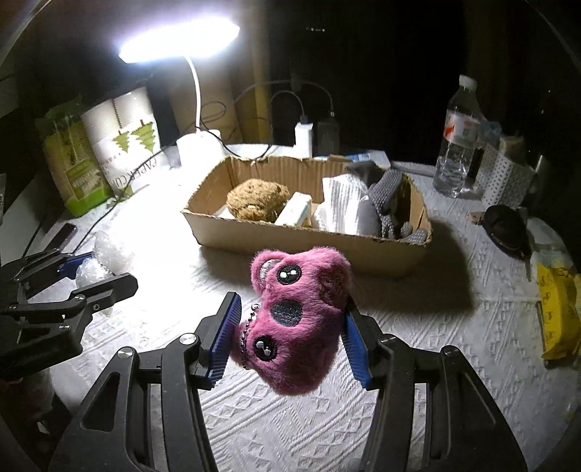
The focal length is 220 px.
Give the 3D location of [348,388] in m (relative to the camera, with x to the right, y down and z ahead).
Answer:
(0.052, 0.130, 0.154)

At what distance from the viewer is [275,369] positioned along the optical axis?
81 millimetres

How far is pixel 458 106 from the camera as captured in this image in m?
0.233

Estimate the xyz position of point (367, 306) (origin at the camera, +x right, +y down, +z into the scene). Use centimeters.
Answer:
(8.1, 7.1, 21.0)

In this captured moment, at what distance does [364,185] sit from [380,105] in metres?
0.253

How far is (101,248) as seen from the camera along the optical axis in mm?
137

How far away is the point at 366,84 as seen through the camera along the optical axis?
0.360 m

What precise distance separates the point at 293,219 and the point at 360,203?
83 mm

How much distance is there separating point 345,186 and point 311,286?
201mm

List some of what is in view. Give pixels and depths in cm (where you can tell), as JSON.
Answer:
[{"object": "brown plush", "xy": [256, 198], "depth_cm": 23.4}, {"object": "white cloth", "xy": [341, 207], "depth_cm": 26.1}, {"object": "box", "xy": [309, 240], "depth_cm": 20.4}, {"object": "water bottle", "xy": [459, 138]}, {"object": "pink plush toy", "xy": [300, 320], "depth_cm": 8.9}, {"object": "dark pouch", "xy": [507, 229]}]

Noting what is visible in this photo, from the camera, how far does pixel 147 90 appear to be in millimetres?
303

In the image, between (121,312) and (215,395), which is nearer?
(215,395)

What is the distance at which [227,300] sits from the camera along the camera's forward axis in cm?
10.2

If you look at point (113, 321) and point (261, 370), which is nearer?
point (261, 370)

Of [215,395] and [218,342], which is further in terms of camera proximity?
[215,395]

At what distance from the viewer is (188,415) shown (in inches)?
1.59

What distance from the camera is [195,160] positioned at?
0.406m

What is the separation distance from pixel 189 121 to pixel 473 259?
672 millimetres
